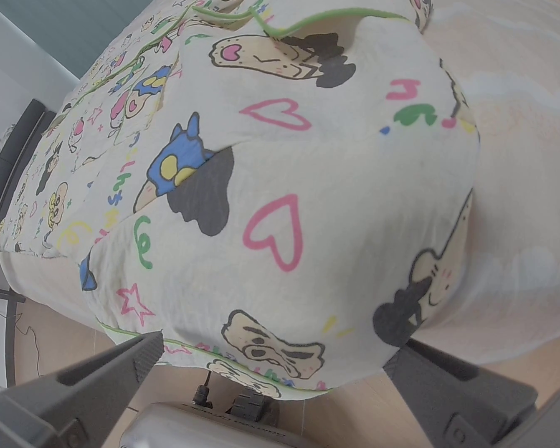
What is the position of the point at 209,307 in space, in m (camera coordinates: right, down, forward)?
(-0.026, 0.031, 0.073)

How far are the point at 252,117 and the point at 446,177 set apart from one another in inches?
2.62

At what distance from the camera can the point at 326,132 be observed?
6.8cm

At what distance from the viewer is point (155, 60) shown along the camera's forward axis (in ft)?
0.429

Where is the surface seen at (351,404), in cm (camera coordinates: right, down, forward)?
(15.7, 37.0, 35.8)

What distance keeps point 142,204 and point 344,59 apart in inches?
4.16

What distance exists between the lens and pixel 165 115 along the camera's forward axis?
97 millimetres

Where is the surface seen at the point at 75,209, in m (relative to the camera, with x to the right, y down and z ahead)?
(-0.140, -0.010, 0.110)

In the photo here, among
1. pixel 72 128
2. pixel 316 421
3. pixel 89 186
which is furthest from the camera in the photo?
pixel 316 421

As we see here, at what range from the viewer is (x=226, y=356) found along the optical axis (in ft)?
0.307

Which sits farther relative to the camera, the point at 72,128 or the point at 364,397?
the point at 364,397

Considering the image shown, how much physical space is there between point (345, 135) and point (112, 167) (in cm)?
12.7

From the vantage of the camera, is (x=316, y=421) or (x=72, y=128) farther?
(x=316, y=421)

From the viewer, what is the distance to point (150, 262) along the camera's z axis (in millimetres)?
80

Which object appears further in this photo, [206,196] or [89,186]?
[89,186]

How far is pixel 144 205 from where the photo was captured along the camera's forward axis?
0.085 meters

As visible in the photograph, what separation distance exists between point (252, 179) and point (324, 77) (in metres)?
0.049

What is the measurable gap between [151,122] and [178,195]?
61 millimetres

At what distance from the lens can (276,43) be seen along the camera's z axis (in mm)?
74

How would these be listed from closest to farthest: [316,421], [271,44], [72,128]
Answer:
1. [271,44]
2. [72,128]
3. [316,421]

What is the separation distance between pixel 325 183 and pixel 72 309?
230 millimetres

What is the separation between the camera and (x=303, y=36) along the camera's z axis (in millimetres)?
70

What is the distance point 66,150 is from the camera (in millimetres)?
149
